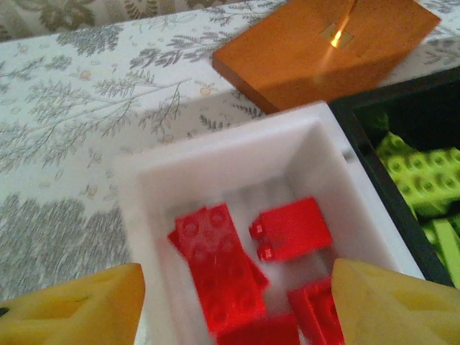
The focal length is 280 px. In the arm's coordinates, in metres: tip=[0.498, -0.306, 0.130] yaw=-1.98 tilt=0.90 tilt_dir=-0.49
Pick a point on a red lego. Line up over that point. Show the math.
Red lego: pixel (291, 230)
Where the gripper would land: (226, 285)
Gap right in the image ≈ 0.040 m
Gap up in the image ≈ 0.033 m
Image right, in the arm's axes = (cos(yaw), sin(yaw)) = (cos(-1.98), sin(-1.98)) = (-0.398, -0.917)
Image up, in the arm's axes = (-sin(yaw), cos(yaw)) = (0.917, -0.398)
Move = gap right · image right + gap up · image up = 0.040 · (-0.398, -0.917) + 0.033 · (0.917, -0.398) = (0.014, -0.050) m
Target = tip + move = (0.498, -0.306) + (0.014, -0.050) = (0.512, -0.356) m
Length of the move = √(0.014² + (-0.050)²) = 0.052 m
Lined up to begin with (within 0.02 m)? 0.052 ≥ 0.02, so no
